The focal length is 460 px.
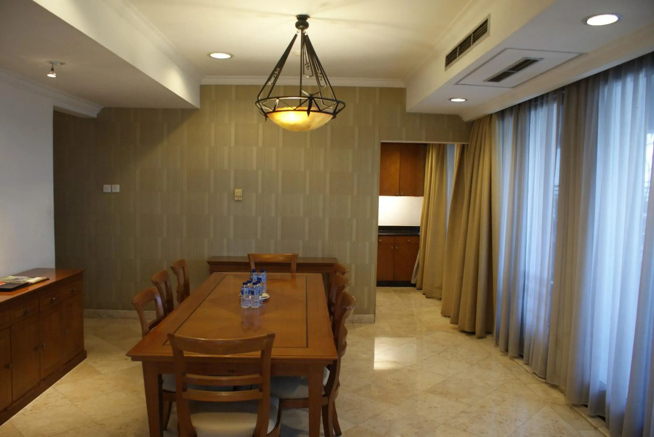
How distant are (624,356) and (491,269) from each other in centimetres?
196

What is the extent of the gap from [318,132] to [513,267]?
8.44 ft

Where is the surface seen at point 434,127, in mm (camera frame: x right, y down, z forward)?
(1265, -1070, 5414)

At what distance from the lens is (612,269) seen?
3.24 metres

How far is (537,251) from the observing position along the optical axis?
13.5 feet

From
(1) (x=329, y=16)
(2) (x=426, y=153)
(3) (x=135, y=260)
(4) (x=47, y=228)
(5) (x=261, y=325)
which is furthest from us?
(2) (x=426, y=153)

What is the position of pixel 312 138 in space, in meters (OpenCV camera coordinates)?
(-0.16, -0.93, 5.35)

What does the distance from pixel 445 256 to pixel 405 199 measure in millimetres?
1794

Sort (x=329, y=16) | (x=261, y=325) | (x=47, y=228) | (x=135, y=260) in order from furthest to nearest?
1. (x=135, y=260)
2. (x=47, y=228)
3. (x=329, y=16)
4. (x=261, y=325)

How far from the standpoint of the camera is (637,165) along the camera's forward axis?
296cm

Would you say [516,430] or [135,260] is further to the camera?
[135,260]

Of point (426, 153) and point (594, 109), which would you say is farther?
point (426, 153)

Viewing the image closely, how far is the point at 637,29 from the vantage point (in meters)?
2.47

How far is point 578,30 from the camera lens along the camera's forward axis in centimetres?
245

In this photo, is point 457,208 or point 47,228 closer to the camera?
point 47,228

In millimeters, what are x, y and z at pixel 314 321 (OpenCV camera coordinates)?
(-78, 655, 2928)

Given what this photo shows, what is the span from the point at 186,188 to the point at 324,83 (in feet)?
6.58

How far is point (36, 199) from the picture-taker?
4.11 m

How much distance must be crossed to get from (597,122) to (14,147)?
4550 millimetres

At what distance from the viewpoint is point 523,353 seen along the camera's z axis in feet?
14.5

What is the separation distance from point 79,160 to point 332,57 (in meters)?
3.22

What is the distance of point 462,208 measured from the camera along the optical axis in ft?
19.5

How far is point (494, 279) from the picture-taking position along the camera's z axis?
4805mm
